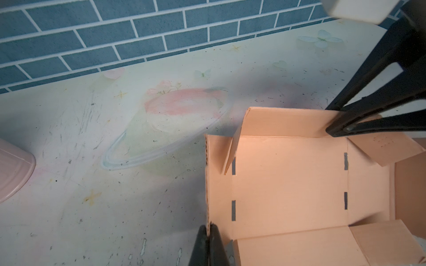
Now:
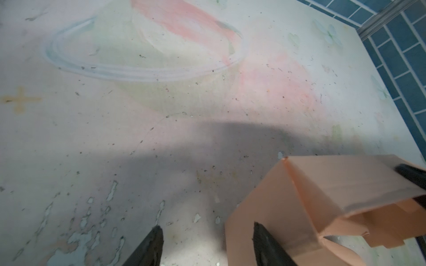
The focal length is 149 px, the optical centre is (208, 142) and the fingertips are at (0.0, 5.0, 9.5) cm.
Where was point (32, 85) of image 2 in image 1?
[97, 186]
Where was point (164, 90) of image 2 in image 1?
[171, 158]
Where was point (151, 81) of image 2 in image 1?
[162, 156]
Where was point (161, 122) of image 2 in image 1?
[172, 183]
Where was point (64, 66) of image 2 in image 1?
[112, 167]
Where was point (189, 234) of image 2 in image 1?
out of view
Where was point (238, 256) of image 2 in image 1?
out of view
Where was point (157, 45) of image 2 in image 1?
[164, 128]
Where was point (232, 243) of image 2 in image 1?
out of view
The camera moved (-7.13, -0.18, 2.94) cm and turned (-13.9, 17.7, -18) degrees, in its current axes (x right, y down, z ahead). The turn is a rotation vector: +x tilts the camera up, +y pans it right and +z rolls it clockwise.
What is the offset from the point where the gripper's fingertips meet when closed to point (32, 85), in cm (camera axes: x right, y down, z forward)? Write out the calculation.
In image 1: (97, 186)
Lens distortion: small
With the camera's turn undone = (97, 186) rotated by (13.9, -17.7, 18) degrees = (-3, 100)
Shift in x = -3 - 32 = -35 px
Pixels from centre = -3 - 208 = -211 px
Depth = (focal length * move right - pixels from centre * move ahead) / shift = (149 * (-7.13) - (-211) * 2.94) / (-35) = (-1062.37 - (-620.34)) / (-35) = -442.03 / (-35) = 12.6 cm
Right of the camera ~ -14.8 cm
Down from the camera ~ -4.5 cm
From the fingertips = (right, down, depth) - fingertips = (-14.8, -4.5, 12.6) - (0.0, 5.0, 9.5) = (-14.8, -9.5, 3.1) cm
Would the fingertips close on that exact spot? no
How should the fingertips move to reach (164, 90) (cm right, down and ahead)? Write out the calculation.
In image 1: (171, 158)
Lens distortion: small
With the camera's turn undone = (171, 158) rotated by (13.9, -17.7, 18) degrees = (118, 99)
Shift in x = 118 - 164 = -46 px
Pixels from centre = 118 - 208 = -90 px
Depth = (focal length * move right - pixels from centre * move ahead) / shift = (149 * (-7.13) - (-90) * 2.94) / (-46) = (-1062.37 - (-264.6)) / (-46) = -797.77 / (-46) = 17.3 cm
Right of the camera ~ -5.1 cm
Down from the camera ~ -5.6 cm
From the fingertips = (right, down, depth) - fingertips = (-5.1, -5.6, 17.3) - (0.0, 5.0, 9.5) = (-5.1, -10.6, 7.8) cm
Would the fingertips close on that exact spot? no
